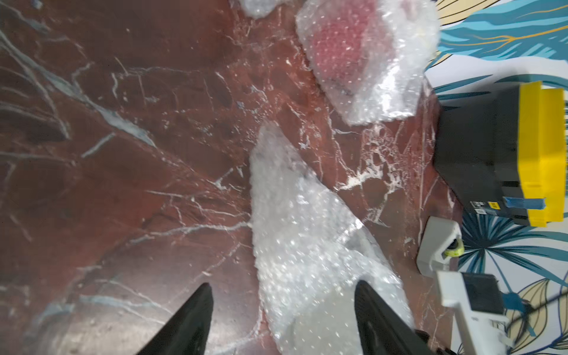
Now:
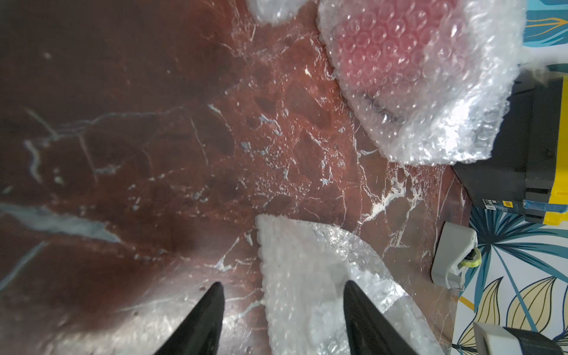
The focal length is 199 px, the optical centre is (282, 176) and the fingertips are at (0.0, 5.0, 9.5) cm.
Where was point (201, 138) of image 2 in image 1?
[209, 92]
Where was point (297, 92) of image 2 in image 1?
[279, 75]
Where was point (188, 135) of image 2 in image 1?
[201, 88]
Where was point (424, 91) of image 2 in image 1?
[365, 68]
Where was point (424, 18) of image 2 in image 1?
[357, 18]
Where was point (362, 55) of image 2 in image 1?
[325, 48]
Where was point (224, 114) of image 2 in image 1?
[226, 80]
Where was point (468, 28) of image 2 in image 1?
[382, 22]
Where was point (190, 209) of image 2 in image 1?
[200, 138]
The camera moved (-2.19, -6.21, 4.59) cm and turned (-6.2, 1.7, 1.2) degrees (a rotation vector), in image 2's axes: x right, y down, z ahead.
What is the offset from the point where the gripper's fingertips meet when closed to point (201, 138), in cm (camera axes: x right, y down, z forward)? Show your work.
Same point in image 1: (209, 92)
Lens distortion: small, but non-square pixels can throw off triangulation
Depth by eye: about 11.1 cm
Right of the camera = (x - centre x) * depth / focal length = (201 - 282) * 11.1 / 199 = -4.5 cm
Down from the camera = (y - centre y) * depth / focal length = (138 - 176) * 11.1 / 199 = -2.1 cm
From the fingertips = (right, down, depth) - fingertips = (-4.5, -2.1, 11.1) - (0.0, 5.0, 9.5) = (-4.5, -7.1, 1.6) cm
Between the fingers? no
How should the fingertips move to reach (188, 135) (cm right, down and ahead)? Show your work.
Same point in image 1: (201, 88)
Lens distortion: small, but non-square pixels can throw off triangulation
Depth by eye: about 10.7 cm
Right of the camera = (x - centre x) * depth / focal length = (188 - 282) * 10.7 / 199 = -5.1 cm
Down from the camera = (y - centre y) * depth / focal length = (135 - 176) * 10.7 / 199 = -2.2 cm
From the fingertips = (right, down, depth) - fingertips = (-5.1, -2.2, 10.7) - (0.0, 5.0, 9.5) = (-5.1, -7.2, 1.2) cm
Between the fingers? no
